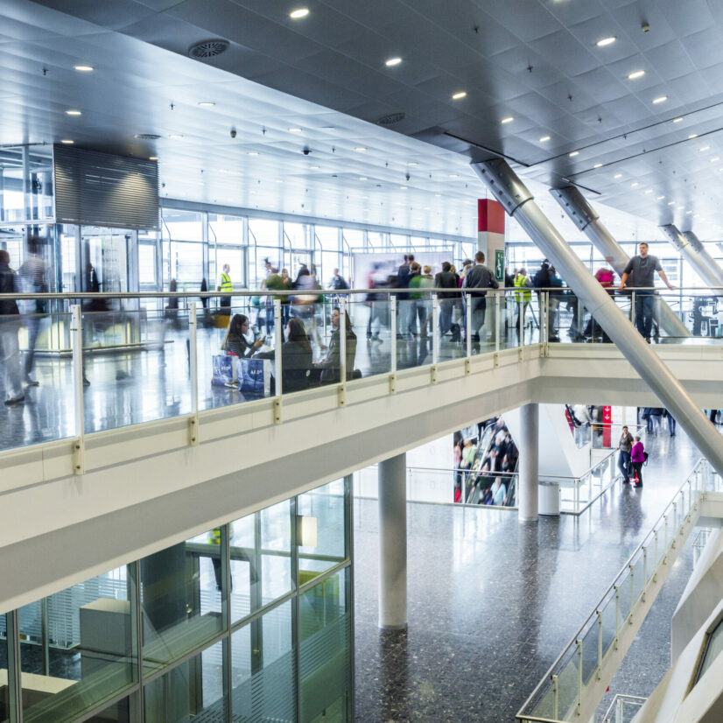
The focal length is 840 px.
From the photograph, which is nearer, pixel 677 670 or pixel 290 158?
pixel 677 670

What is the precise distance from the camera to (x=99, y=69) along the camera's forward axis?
10375mm

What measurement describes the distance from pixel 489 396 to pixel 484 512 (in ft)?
25.6

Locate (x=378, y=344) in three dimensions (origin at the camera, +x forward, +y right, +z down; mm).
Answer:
(9516, 193, -193)

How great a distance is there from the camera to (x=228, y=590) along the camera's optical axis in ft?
29.6

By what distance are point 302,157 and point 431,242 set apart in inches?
1073

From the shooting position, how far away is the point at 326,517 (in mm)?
10812

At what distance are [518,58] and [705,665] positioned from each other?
7198mm

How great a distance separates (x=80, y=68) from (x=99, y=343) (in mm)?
6050

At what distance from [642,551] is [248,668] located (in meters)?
6.99

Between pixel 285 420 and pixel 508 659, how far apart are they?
22.2 ft

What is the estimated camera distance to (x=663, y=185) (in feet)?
78.2

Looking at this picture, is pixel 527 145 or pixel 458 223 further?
pixel 458 223

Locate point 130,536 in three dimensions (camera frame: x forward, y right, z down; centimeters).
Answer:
(612, -167, 127)

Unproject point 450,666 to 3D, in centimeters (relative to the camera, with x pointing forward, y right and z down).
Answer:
(1233, 130, 446)

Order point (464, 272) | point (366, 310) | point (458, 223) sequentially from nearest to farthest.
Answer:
point (366, 310) → point (464, 272) → point (458, 223)

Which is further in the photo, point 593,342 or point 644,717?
point 593,342

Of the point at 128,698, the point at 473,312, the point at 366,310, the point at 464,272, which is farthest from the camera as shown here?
the point at 464,272

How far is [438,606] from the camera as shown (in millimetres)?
14711

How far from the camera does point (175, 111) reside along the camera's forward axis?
42.5ft

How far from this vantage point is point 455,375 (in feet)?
38.4

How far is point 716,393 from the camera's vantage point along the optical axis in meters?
15.3

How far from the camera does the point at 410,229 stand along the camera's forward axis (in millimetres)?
39156
